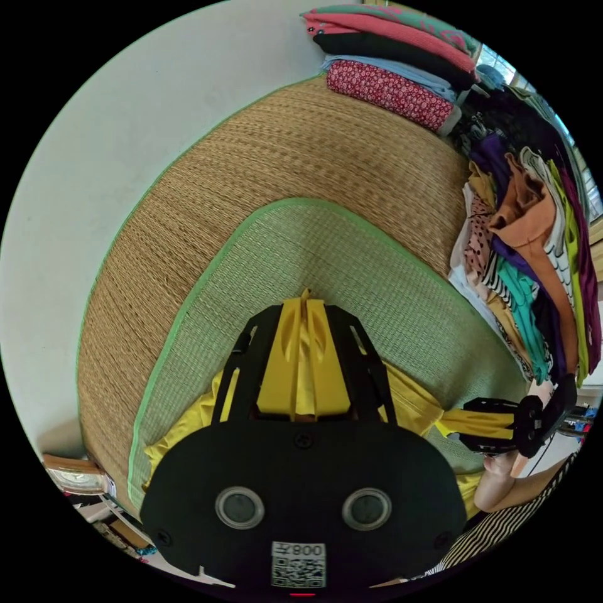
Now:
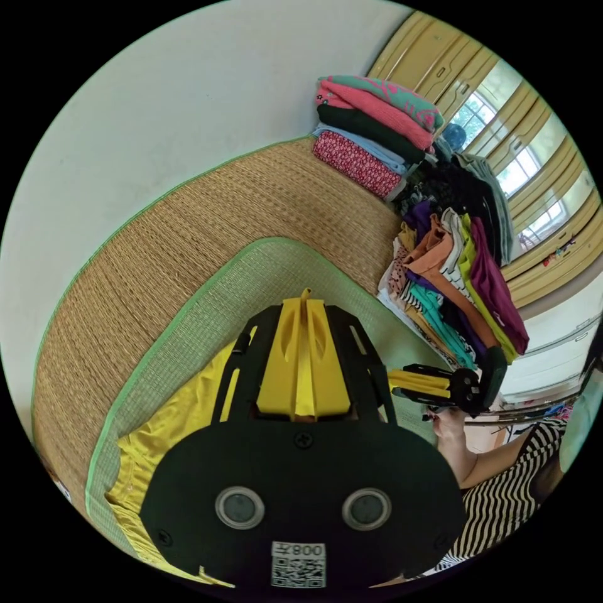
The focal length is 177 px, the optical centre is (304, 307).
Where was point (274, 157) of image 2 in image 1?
[277, 102]
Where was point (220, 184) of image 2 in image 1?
[210, 150]
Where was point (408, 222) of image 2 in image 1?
[478, 162]
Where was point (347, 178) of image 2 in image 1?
[381, 109]
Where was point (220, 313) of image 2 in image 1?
[214, 325]
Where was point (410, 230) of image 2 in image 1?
[483, 173]
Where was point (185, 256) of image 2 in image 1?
[173, 253]
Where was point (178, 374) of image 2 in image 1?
[183, 395]
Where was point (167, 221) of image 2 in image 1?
[155, 215]
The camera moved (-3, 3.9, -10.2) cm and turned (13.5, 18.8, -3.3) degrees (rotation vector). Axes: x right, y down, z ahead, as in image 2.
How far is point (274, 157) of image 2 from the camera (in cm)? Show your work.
Same point in image 1: (277, 102)
Lens distortion: too large to triangulate
Depth by eye ~ 38.2 cm
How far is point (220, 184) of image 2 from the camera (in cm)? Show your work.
Same point in image 1: (210, 150)
Lens distortion: too large to triangulate
Depth by eye ~ 29.9 cm
